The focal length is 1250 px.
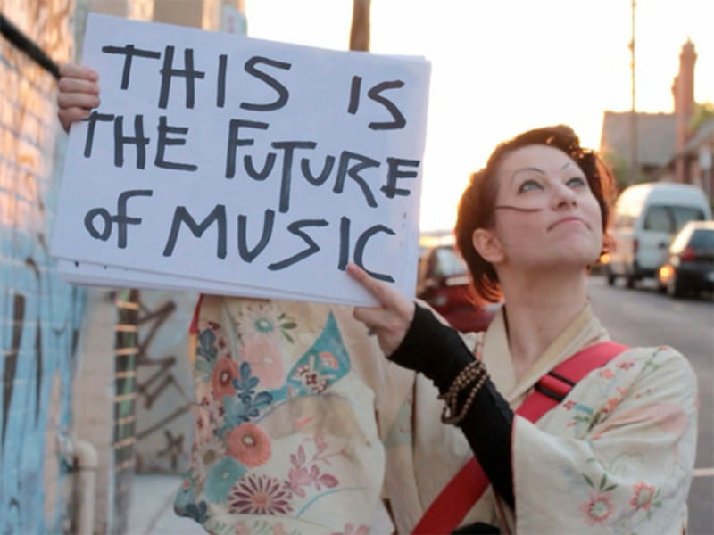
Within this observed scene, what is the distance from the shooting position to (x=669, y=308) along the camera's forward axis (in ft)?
73.1

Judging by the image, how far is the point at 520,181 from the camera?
2.87m

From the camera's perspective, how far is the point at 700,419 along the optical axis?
416 inches

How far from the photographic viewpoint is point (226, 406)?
243cm

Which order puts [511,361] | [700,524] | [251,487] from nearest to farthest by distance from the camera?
[251,487] → [511,361] → [700,524]

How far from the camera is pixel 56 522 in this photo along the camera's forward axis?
16.9 ft

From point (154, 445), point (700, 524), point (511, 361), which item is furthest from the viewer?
point (154, 445)

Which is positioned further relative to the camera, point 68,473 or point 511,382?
point 68,473

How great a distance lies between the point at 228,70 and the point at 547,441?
0.97m

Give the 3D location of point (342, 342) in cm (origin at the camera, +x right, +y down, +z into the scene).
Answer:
(-3, 15, 252)

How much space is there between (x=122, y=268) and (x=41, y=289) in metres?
2.40

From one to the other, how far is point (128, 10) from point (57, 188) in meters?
1.08

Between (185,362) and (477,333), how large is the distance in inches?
217

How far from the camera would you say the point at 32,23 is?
4527 mm

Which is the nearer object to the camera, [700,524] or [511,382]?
[511,382]

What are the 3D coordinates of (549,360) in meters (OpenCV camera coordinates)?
(0.42, 0.21, 2.74)

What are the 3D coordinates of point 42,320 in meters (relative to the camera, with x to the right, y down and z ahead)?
(-1.19, 0.20, 4.71)

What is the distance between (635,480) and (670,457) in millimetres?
113

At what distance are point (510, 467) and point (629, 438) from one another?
249 millimetres

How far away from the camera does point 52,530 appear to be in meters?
5.07

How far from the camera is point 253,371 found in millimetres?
2422

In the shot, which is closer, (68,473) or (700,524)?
(68,473)

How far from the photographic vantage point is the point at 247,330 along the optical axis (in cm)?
244
